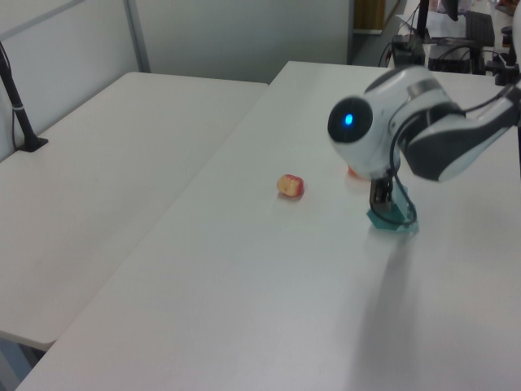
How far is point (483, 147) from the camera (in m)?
0.689
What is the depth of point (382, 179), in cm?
88.1
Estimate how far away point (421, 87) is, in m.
0.708
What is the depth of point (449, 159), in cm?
67.5
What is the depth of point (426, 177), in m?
0.714
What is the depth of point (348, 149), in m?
0.721
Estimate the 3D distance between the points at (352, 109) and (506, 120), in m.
0.207
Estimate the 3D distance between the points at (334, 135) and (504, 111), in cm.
23.1
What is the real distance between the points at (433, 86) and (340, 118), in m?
0.141
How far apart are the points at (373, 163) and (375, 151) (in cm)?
5.0
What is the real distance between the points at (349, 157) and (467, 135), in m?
0.167
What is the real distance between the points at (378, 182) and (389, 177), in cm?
2.1
